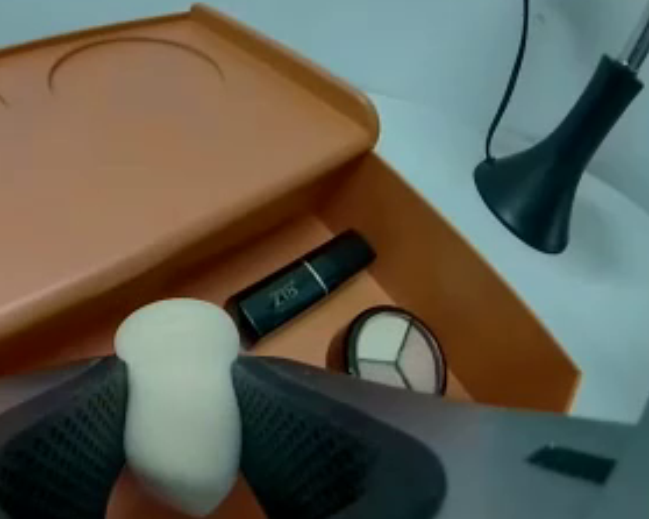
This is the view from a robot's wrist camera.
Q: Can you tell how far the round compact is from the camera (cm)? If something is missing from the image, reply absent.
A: About 16.1 cm from the camera.
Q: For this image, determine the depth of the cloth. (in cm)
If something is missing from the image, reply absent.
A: absent
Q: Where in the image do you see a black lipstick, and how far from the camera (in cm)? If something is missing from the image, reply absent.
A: (298, 280), 15.3 cm
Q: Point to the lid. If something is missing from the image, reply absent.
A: (19, 185)
